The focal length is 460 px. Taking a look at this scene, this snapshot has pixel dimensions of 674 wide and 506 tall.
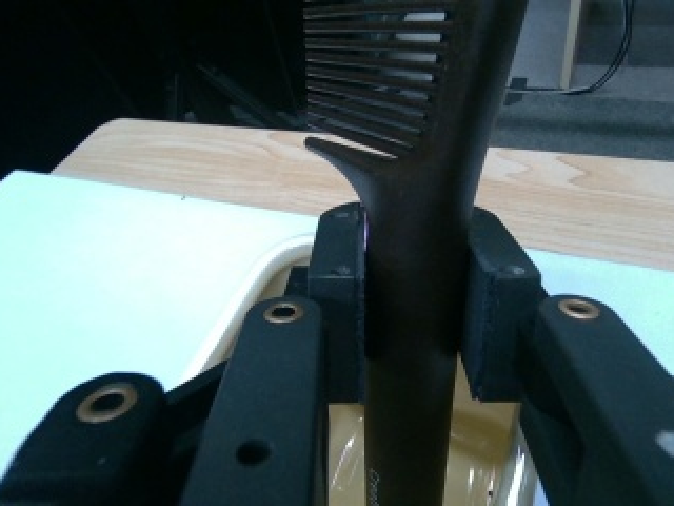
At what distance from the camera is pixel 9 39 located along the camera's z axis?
0.990m

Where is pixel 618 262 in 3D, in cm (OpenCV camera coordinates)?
(15.5, 0.5, 24.0)

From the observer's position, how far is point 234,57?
1.280 metres

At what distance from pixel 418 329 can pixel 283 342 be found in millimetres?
32

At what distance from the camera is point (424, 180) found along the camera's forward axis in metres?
0.085

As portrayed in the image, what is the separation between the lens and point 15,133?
40.19 inches

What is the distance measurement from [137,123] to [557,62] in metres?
1.319

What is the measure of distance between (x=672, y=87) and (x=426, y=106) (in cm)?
145.7

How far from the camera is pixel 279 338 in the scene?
0.071 metres

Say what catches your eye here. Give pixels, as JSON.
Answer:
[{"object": "cup", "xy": [243, 306]}]

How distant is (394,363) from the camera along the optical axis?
94 mm

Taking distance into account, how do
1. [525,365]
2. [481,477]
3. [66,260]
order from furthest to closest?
[66,260] > [481,477] > [525,365]

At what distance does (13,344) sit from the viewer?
29.8 centimetres

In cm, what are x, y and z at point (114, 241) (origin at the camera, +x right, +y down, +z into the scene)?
(-15.6, -0.8, 33.4)

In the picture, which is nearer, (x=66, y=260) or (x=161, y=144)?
(x=66, y=260)

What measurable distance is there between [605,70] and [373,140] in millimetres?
1486

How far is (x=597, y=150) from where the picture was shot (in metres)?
1.100

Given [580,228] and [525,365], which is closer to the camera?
[525,365]
